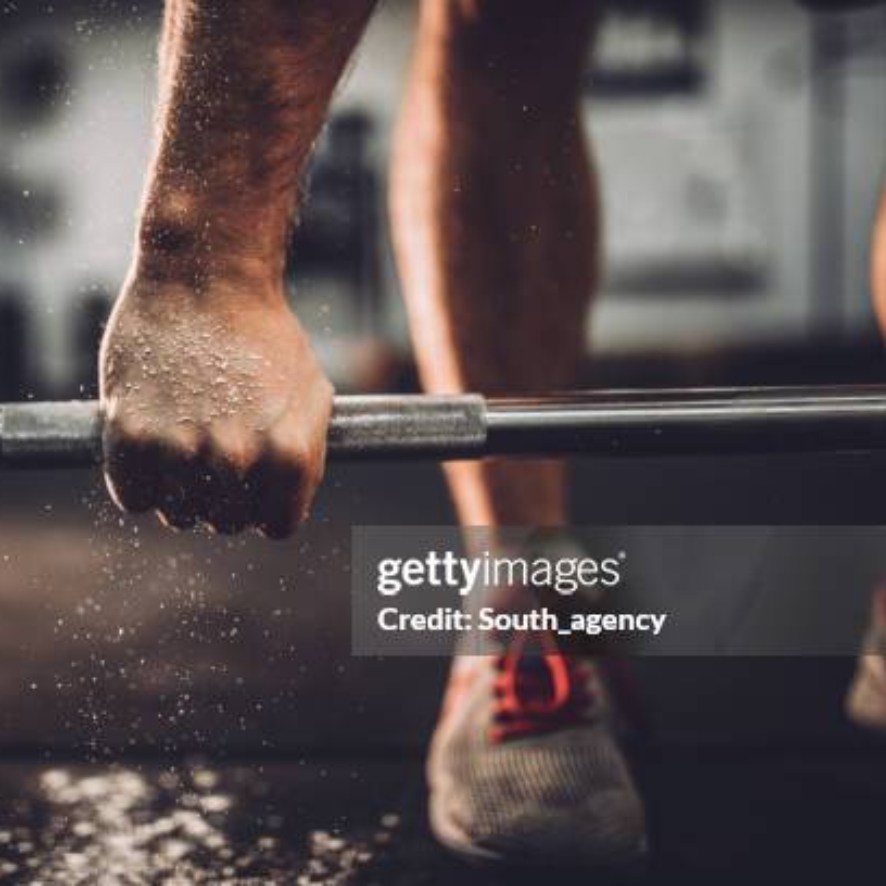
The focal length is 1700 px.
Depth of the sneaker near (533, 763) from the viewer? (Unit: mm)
887 millimetres
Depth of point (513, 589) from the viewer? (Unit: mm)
935 millimetres
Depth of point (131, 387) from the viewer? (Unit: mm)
744 millimetres
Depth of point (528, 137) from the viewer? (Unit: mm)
1023 millimetres
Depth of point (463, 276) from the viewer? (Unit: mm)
1035 millimetres
